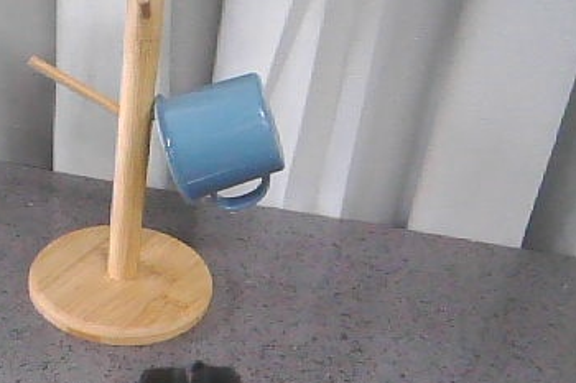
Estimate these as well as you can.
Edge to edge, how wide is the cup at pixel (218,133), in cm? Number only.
6.8
